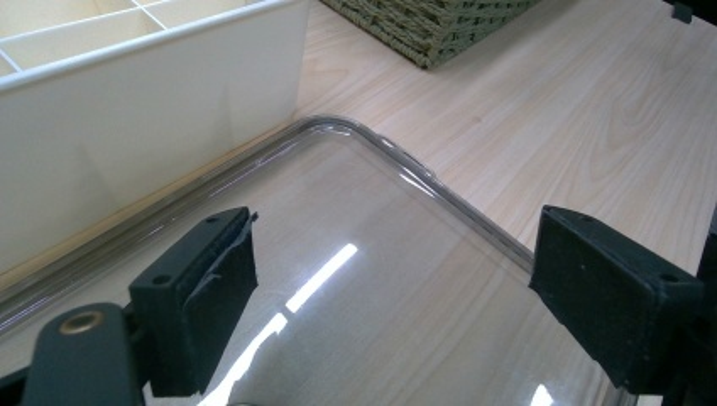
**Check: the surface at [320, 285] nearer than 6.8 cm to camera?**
No.

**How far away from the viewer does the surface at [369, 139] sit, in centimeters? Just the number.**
21.3

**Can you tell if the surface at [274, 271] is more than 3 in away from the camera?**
Yes.

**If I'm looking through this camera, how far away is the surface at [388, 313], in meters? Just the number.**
0.158

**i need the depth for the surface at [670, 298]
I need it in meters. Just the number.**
0.061

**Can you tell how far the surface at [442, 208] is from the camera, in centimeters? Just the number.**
19.5

